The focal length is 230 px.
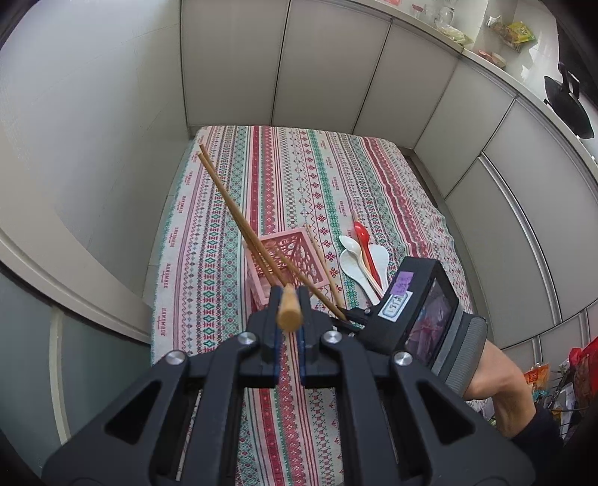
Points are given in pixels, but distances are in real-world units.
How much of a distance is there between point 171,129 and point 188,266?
66.1 cm

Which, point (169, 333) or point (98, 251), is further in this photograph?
point (98, 251)

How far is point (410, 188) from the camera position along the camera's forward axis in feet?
1.764

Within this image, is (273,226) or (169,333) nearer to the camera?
(169,333)

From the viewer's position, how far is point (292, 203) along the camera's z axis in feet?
1.435

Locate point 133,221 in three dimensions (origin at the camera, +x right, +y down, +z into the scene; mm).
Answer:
(-419, -42, 520)

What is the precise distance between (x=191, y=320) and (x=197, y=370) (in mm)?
252

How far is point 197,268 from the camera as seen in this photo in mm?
324

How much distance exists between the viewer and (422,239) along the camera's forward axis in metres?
0.450

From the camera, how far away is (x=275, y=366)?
0.069m

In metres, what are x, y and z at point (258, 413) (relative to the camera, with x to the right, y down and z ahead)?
(-0.038, 0.225, 0.230)

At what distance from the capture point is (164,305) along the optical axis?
28.2 centimetres

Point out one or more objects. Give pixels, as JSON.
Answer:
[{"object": "black wok", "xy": [570, 106]}, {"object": "white countertop", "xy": [523, 79]}]

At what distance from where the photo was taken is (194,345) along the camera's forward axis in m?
0.264

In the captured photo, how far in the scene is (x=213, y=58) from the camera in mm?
651

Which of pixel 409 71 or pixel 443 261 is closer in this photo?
pixel 443 261

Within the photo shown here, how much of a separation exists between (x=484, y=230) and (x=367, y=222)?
776 mm

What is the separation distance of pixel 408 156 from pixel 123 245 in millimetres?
1473
